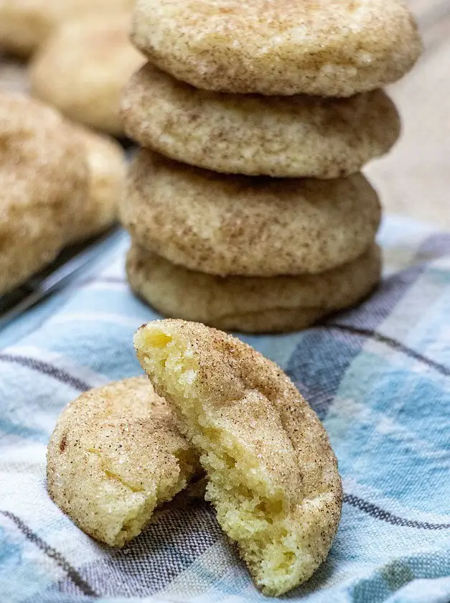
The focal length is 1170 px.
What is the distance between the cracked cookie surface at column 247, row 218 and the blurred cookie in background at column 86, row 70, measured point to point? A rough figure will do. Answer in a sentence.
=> It comes to 191 mm.
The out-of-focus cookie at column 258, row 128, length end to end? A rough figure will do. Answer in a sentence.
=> It's about 66 mm long.
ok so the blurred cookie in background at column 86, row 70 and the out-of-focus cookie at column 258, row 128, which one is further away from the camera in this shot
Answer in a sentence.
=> I think the blurred cookie in background.
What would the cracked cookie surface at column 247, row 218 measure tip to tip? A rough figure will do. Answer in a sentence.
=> It measures roughly 65 mm.
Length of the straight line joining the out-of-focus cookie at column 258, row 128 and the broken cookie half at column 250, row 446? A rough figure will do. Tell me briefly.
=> ~83 mm
